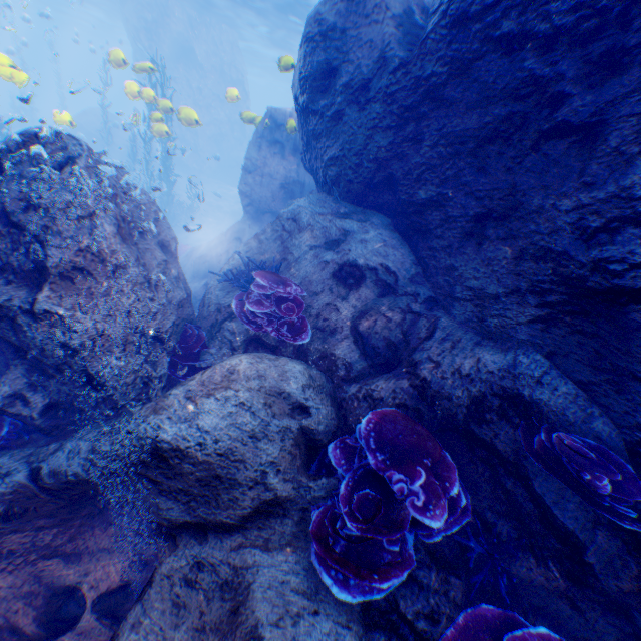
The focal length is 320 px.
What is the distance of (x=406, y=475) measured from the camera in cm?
289

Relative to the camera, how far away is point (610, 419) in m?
3.18

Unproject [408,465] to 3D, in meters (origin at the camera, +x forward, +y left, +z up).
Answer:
(2.96, -0.81, -1.33)

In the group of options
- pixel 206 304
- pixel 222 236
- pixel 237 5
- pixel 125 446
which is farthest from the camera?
pixel 237 5

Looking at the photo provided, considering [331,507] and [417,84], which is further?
[417,84]

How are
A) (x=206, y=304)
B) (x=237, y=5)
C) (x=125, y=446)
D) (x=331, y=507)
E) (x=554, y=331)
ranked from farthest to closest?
1. (x=237, y=5)
2. (x=206, y=304)
3. (x=554, y=331)
4. (x=331, y=507)
5. (x=125, y=446)

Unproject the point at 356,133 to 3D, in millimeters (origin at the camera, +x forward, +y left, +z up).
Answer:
(5371, -596, 3130)

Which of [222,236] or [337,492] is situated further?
[222,236]

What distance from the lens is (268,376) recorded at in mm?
3674

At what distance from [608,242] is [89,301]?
535cm

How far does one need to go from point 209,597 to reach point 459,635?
2.07 meters

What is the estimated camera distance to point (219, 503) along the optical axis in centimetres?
303

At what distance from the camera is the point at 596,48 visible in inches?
122

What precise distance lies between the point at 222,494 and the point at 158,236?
383 centimetres

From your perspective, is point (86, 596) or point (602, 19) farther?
point (86, 596)

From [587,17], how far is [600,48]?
31 centimetres

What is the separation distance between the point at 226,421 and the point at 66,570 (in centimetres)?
279

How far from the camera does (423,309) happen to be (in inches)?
191

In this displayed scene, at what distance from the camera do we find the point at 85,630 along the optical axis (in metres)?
3.33

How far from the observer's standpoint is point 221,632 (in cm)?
260

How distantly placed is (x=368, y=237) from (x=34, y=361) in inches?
199

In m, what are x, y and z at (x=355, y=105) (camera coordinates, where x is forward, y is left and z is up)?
(5.36, -0.58, 3.59)

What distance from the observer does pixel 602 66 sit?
122 inches
